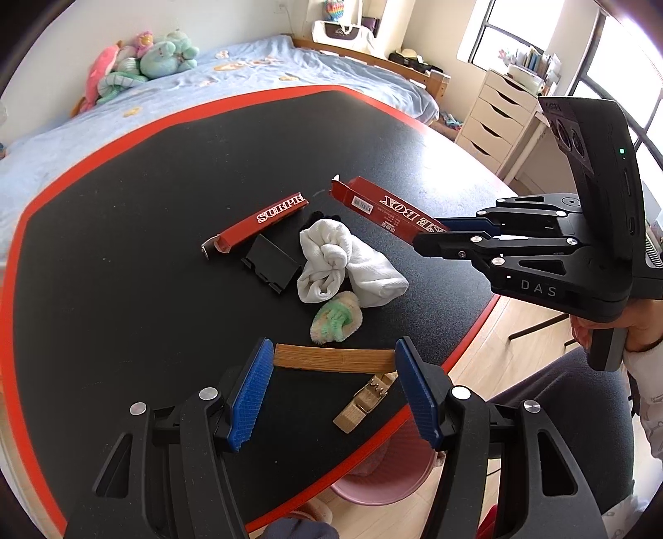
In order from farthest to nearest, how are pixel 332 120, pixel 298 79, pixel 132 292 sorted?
pixel 298 79, pixel 332 120, pixel 132 292

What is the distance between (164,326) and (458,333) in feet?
0.694

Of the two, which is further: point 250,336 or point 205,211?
point 205,211

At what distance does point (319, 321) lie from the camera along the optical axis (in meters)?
0.151

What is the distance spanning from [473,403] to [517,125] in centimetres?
155.9

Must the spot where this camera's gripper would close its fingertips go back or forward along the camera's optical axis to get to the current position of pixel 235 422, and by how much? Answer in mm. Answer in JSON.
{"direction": "back", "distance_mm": 64}

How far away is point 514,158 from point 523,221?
1.510 meters

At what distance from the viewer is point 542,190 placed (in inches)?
54.39

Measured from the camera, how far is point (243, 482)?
4.05 inches

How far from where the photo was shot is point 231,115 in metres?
0.307

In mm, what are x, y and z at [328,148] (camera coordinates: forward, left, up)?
(280, 7, 161)

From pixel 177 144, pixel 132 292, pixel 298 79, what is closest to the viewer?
pixel 132 292

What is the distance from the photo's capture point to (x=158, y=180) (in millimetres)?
212

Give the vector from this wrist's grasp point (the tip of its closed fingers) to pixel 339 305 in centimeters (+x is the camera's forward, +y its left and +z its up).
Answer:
(2.2, -0.3, 2.0)

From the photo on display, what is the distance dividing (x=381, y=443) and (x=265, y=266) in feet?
0.449

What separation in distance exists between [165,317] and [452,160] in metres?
0.407

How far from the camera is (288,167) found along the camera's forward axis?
247 millimetres

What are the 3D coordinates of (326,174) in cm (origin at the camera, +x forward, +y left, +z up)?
(24.8, 0.9, 11.0)

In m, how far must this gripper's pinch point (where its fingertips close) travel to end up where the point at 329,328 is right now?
0.019

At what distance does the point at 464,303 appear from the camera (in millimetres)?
191

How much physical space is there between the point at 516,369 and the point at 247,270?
2.946 feet

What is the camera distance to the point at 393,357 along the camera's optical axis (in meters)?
0.118

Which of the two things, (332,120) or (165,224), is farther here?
(332,120)

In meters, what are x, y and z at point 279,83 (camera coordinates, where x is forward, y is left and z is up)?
(0.596, 0.170, 0.603)

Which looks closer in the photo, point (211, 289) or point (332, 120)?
point (211, 289)

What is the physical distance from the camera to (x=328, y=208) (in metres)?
0.222

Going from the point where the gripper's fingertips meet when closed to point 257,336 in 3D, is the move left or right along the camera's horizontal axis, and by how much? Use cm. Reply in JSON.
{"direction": "left", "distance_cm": 4.8}
